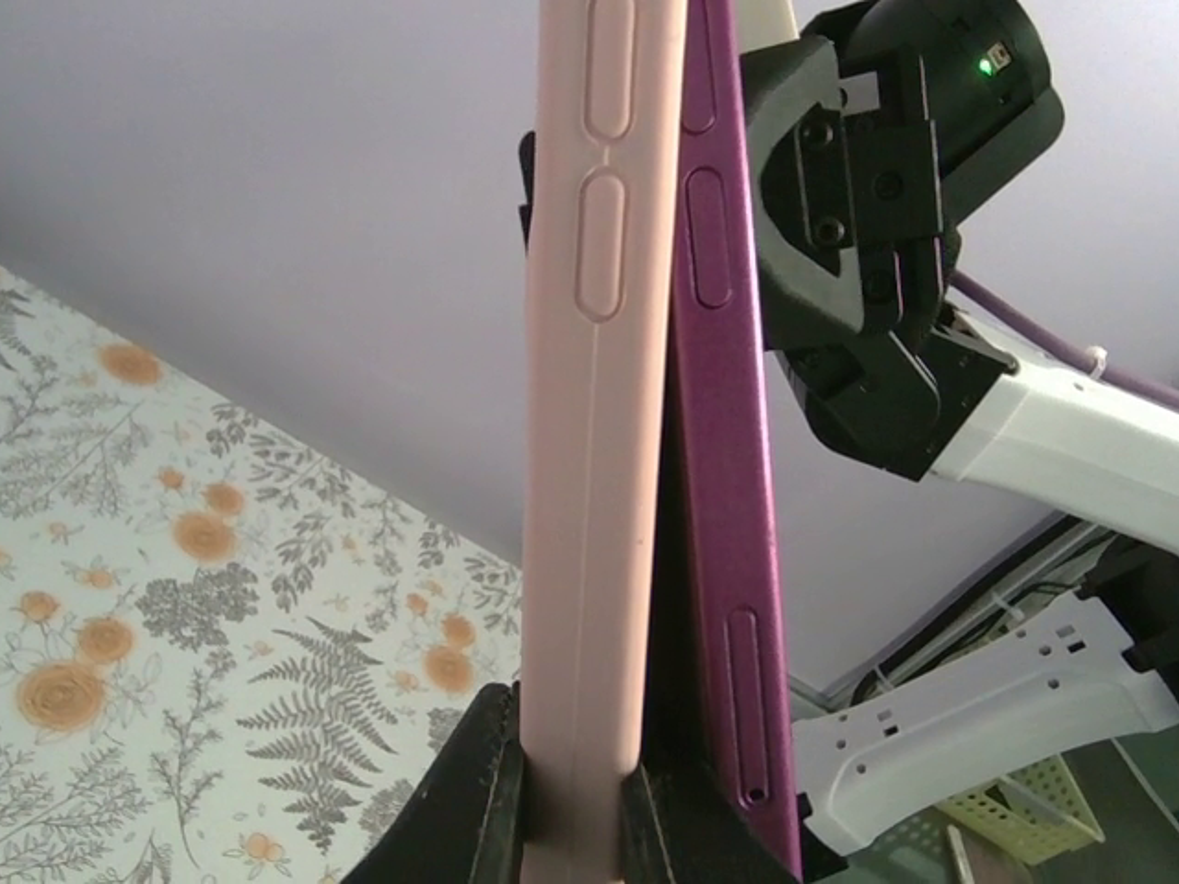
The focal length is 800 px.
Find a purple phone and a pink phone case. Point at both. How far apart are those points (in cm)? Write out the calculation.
Purple phone: at (719, 459), depth ~ 7.4 cm
Pink phone case: at (610, 41), depth ~ 6.2 cm
Difference in the image plane ~ 3.5 cm
Depth difference = 7.4 - 6.2 = 1.2 cm
Total distance = sqrt(difference in the image plane**2 + depth difference**2) = sqrt(3.5**2 + 1.2**2) = 3.7 cm
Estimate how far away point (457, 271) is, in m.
0.656
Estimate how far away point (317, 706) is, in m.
0.501
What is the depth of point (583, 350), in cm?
6.2
